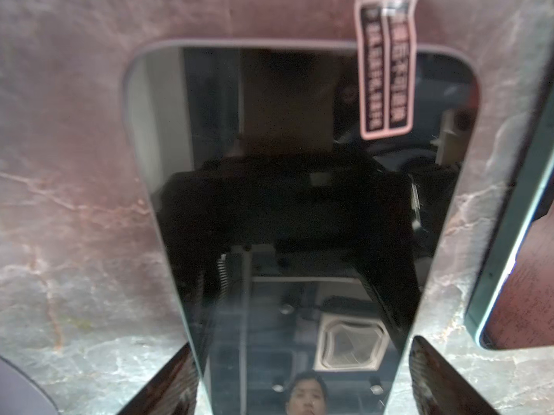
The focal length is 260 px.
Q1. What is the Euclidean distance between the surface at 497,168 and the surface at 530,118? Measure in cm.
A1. approx 1.3 centimetres

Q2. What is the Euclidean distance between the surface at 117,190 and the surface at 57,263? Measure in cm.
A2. approx 3.1 centimetres

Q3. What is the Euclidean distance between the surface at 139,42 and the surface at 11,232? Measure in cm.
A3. approx 6.1 centimetres

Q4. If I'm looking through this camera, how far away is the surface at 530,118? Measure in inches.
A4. 2.3 inches from the camera.

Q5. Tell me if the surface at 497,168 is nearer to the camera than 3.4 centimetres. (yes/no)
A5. No.

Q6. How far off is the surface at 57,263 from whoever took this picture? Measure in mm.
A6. Maybe 83 millimetres.

